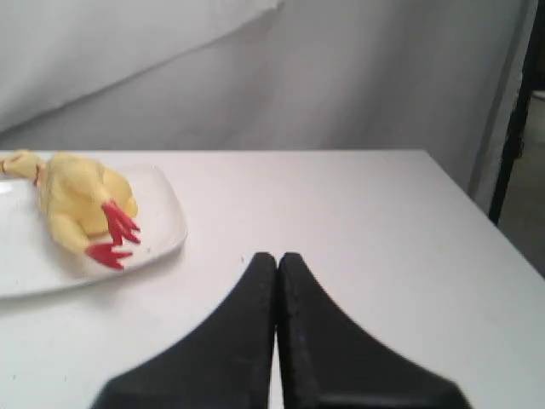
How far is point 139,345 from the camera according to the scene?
0.344 m

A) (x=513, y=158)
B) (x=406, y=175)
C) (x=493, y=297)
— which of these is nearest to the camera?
(x=493, y=297)

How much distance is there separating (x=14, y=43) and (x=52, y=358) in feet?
2.194

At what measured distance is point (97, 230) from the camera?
0.450 meters

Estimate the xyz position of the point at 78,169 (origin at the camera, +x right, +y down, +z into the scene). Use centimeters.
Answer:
(-19.4, -1.7, 42.7)

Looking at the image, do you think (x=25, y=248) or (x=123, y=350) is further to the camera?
(x=25, y=248)

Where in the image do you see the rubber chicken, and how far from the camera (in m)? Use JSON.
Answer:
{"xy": [77, 200], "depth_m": 0.430}

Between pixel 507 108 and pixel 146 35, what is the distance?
720mm

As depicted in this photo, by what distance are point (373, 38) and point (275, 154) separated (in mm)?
352

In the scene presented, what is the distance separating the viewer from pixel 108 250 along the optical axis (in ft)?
1.247

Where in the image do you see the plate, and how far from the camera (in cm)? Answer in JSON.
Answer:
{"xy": [163, 225], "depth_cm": 48.4}

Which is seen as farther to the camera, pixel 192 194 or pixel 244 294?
pixel 192 194

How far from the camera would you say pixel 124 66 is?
2.725 ft

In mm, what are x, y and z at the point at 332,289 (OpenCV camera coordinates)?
(59, 99, 409)

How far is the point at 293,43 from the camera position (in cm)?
84.4

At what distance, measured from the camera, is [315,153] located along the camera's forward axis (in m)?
0.688

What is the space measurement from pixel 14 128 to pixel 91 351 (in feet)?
2.277

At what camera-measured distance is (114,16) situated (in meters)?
0.782

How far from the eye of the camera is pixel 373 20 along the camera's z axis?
0.824 meters
